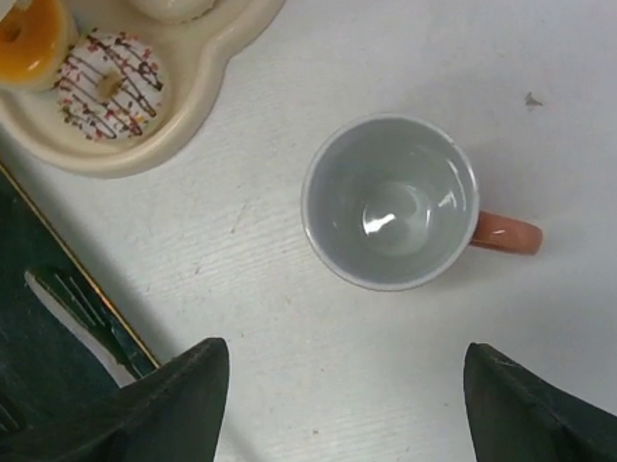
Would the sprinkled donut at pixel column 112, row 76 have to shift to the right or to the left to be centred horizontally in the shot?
right
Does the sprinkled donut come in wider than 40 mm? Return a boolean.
true
